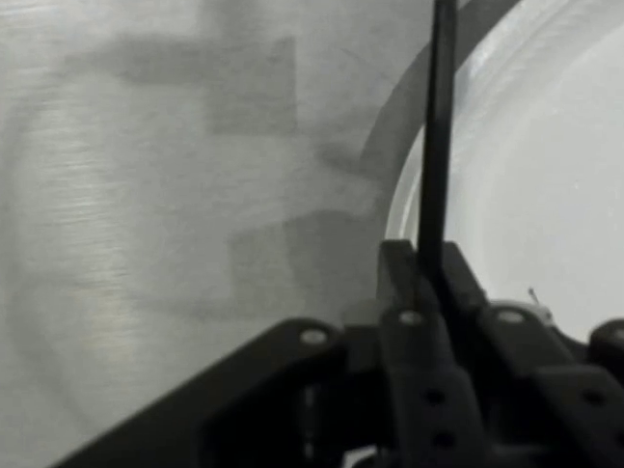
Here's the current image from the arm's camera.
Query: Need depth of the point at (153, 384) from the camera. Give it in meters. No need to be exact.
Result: 0.27 meters.
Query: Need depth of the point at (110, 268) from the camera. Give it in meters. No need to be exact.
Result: 0.24 meters.
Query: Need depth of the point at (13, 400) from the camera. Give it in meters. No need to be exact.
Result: 0.27 meters.
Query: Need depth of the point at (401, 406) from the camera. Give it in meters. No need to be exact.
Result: 0.10 meters.
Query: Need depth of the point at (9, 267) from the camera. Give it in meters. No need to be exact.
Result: 0.24 meters.
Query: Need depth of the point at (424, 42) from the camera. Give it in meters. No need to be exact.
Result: 0.21 meters.
